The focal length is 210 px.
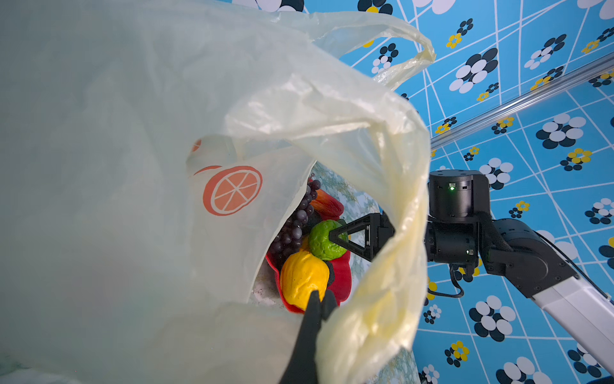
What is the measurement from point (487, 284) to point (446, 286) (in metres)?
0.115

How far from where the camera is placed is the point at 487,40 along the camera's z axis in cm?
57.6

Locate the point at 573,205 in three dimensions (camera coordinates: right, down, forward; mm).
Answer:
(715, 74, 606)

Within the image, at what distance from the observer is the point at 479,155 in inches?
31.11

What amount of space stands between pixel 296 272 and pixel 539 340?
0.723 meters

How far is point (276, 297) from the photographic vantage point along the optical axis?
347mm

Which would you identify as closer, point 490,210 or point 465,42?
point 490,210

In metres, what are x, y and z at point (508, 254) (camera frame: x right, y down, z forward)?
(0.221, 0.085, 0.253)

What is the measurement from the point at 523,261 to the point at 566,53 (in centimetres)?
75.8

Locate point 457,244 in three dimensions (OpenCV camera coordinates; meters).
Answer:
(0.185, 0.083, 0.290)

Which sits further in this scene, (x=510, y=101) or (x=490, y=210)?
(x=510, y=101)

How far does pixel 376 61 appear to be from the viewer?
59.4 cm

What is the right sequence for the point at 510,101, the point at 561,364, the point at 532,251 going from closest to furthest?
the point at 532,251 < the point at 561,364 < the point at 510,101

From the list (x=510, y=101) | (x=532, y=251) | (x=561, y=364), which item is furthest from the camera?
(x=510, y=101)

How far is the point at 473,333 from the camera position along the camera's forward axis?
0.650 metres

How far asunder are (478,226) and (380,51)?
47.4cm

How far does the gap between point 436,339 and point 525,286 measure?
0.596m

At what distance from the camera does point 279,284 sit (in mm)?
322

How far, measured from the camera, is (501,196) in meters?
0.711

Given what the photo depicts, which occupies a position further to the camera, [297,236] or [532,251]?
[297,236]

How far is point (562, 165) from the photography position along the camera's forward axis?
64.5 cm

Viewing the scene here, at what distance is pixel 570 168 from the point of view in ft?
2.075

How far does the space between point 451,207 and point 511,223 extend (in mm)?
84
